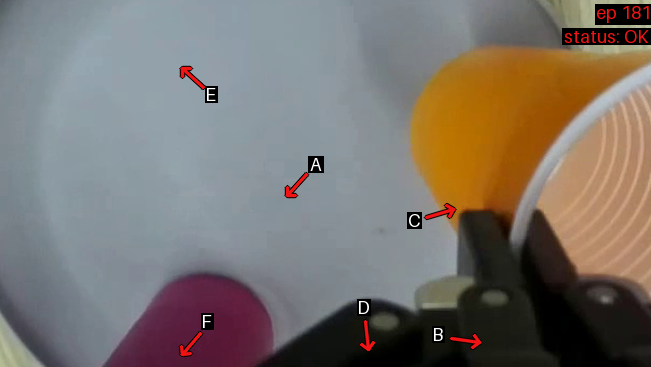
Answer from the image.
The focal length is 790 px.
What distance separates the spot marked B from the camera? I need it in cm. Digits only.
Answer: 11.4
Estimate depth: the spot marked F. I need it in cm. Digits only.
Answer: 29.7
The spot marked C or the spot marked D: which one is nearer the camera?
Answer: spot marked D
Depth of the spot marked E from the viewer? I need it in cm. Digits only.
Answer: 31.3
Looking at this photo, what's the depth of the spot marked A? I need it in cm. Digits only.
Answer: 33.0
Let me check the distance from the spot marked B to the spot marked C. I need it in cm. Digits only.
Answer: 9.4
